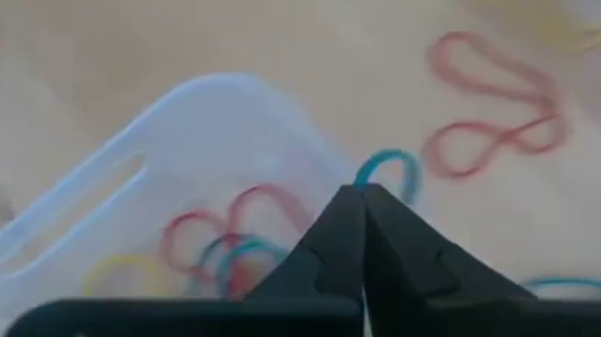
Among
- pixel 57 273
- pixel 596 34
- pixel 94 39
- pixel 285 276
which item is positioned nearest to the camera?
pixel 285 276

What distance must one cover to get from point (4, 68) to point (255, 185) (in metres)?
0.130

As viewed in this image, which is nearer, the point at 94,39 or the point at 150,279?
the point at 150,279

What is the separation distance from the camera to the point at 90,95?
21.7 cm

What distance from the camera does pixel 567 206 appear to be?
0.746ft

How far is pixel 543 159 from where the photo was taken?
23.2 cm

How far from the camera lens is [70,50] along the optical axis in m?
0.222

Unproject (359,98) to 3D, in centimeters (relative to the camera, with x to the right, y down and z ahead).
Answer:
(3.0, -3.5, 23.0)

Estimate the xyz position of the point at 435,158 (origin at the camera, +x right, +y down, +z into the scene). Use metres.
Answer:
(0.066, -0.005, 0.227)

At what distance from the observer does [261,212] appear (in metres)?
0.211

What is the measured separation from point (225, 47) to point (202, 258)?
103 millimetres

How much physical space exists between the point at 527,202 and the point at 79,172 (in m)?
0.212

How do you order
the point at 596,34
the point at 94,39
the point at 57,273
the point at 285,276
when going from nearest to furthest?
1. the point at 285,276
2. the point at 57,273
3. the point at 94,39
4. the point at 596,34

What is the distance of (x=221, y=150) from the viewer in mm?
218

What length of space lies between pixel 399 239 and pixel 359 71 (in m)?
0.167

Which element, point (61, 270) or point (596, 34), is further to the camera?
point (596, 34)

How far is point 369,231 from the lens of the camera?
0.087 meters

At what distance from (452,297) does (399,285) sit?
11mm

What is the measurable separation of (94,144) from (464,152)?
17.6cm

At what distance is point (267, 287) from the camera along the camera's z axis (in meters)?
0.064

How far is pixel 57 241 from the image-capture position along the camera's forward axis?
0.202 meters

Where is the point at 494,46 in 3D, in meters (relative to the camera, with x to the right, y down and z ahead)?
(0.105, -0.066, 0.245)

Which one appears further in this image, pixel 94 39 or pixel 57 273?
pixel 94 39
